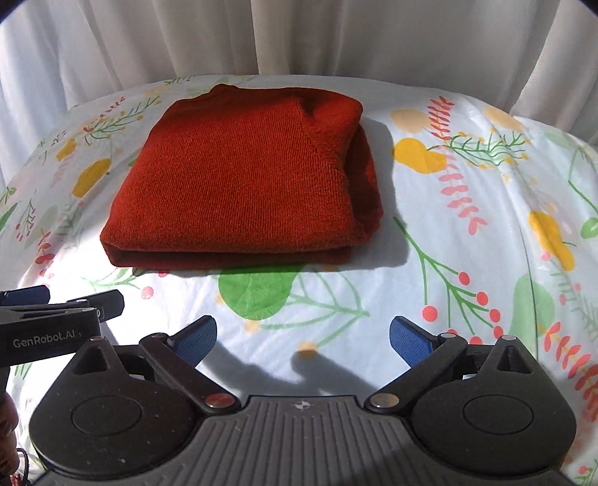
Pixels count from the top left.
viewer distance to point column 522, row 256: 205 mm
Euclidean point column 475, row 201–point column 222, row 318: 260 mm
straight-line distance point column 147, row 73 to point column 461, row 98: 624 mm
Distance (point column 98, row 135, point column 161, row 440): 535 mm
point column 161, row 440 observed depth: 41 mm
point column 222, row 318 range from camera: 201 mm
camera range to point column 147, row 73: 446 mm
